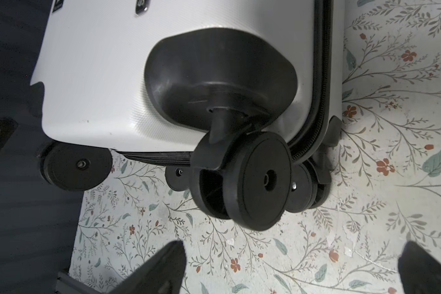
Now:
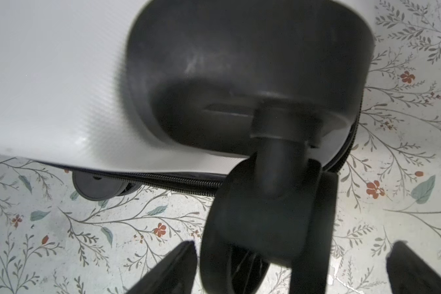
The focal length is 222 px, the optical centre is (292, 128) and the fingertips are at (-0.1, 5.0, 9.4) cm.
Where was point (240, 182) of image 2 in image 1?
[203, 140]
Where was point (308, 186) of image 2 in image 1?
[235, 132]
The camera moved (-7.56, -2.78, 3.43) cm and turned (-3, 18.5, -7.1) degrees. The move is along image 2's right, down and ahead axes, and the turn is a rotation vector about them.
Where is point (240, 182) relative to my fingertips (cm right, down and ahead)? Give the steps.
In image 1: (203, 140)
Lens distortion: small
Without the rotation = (203, 140) rotated by (3, -18.5, 7.1) degrees = (103, 111)
Parallax in x = 103 - 240 = -137 px
Pixels from centre = 103 - 292 = -189 px
Depth = (focal length × move right - pixels from centre × move ahead) / parallax = (222 × (-7.56) - (-189) × 3.43) / (-137) = (-1678.32 - (-648.27)) / (-137) = -1030.05 / (-137) = 7.5 cm
Right of the camera = (x - centre x) × depth / focal length = (240 - 292) × 7.5 / 222 = -1.8 cm
Down from the camera = (y - centre y) × depth / focal length = (182 - 128) × 7.5 / 222 = 1.8 cm
From the fingertips = (right, down, depth) - fingertips = (-1.8, 1.8, 7.5) - (-0.1, 5.0, 9.4) = (-1.7, -3.2, -1.9) cm
If I closed now, would that point be between the fingertips? no
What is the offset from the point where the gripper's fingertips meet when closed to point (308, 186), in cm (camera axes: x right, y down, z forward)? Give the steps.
In image 1: (235, 132)
Lens distortion: small
Without the rotation = (235, 132) rotated by (3, -18.5, 7.1) degrees = (149, 107)
Parallax in x = 149 - 308 = -159 px
Pixels from centre = 149 - 292 = -143 px
Depth = (focal length × move right - pixels from centre × move ahead) / parallax = (222 × (-7.56) - (-143) × 3.43) / (-159) = (-1678.32 - (-490.49)) / (-159) = -1187.83 / (-159) = 7.5 cm
Right of the camera ≈ 0.5 cm
Down from the camera ≈ 1.8 cm
From the fingertips = (right, down, depth) - fingertips = (0.5, 1.8, 7.5) - (-0.1, 5.0, 9.4) = (0.6, -3.2, -1.9) cm
If I closed now, would that point be between the fingertips? no
